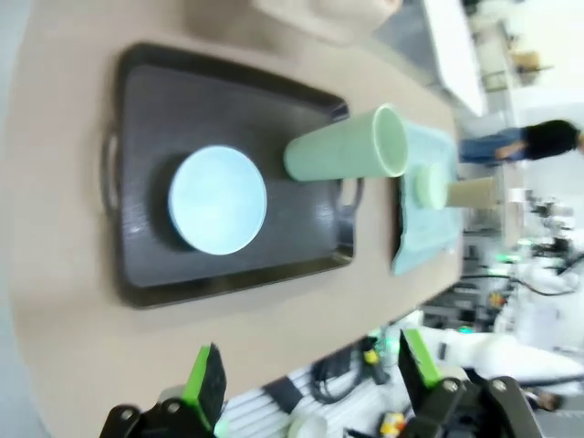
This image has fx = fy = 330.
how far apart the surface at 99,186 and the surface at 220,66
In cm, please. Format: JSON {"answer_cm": 22.1}
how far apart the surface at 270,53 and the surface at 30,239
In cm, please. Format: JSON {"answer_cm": 45.8}
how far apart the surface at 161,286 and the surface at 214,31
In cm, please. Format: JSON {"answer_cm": 36.1}
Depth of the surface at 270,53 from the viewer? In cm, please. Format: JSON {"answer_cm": 51.2}
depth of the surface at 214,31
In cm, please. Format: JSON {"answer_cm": 42.0}
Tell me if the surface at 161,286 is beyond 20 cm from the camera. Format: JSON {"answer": true}
